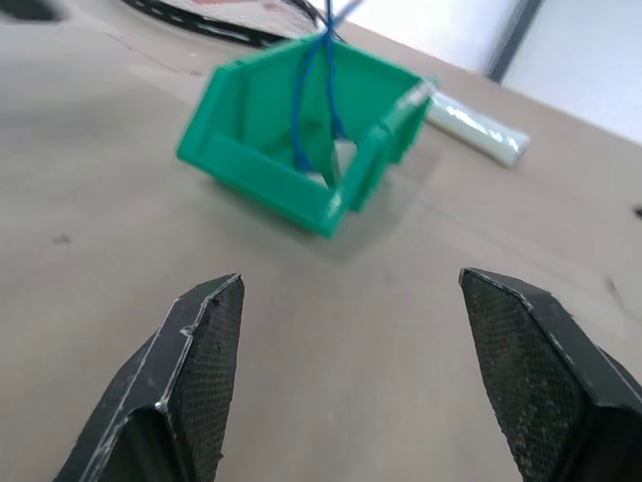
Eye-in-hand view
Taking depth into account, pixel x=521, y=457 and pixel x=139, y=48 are 19.6 in apart.
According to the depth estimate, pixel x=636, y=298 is 11.7 in from the camera.
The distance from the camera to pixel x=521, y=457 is 2.8 in.
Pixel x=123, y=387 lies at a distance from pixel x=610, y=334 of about 12.1 in.
